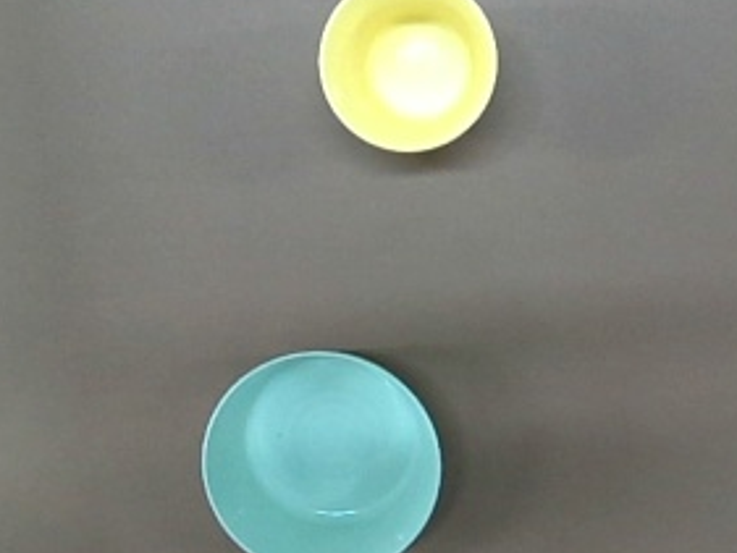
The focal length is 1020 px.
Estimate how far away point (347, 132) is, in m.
0.52
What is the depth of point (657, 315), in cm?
53.8
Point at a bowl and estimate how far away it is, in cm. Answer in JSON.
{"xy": [323, 467], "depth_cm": 55.1}
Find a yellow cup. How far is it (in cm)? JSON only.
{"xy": [405, 43], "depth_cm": 49.4}
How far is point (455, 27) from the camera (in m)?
0.49
